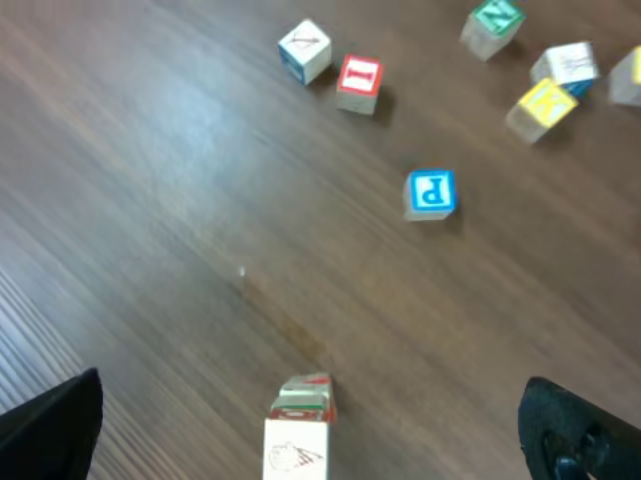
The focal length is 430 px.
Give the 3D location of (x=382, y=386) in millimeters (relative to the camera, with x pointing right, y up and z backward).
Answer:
(45, -107, -318)

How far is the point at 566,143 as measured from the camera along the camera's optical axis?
0.34 m

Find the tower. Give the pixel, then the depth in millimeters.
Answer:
(303, 430), 203 millimeters

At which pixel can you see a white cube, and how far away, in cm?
(305, 50), 33.5 cm

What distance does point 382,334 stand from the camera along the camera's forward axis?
1.066 feet

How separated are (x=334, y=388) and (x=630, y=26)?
0.38 metres

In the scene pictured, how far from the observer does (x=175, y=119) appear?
14.31 inches

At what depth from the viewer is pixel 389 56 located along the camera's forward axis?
0.36m

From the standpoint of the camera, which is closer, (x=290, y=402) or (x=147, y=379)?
(x=290, y=402)

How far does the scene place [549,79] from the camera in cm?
32.8

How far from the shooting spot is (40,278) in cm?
34.5

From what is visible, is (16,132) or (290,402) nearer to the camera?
(290,402)

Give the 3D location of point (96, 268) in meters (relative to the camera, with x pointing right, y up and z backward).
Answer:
(-0.180, -0.023, -0.344)

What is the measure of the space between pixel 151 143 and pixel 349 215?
177 millimetres

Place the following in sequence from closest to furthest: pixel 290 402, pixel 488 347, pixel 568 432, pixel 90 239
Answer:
pixel 568 432, pixel 290 402, pixel 488 347, pixel 90 239

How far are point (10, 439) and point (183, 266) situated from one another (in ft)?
0.93

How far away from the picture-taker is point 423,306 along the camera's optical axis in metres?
0.33

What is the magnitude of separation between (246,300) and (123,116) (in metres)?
0.19

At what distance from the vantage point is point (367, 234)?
33.9cm
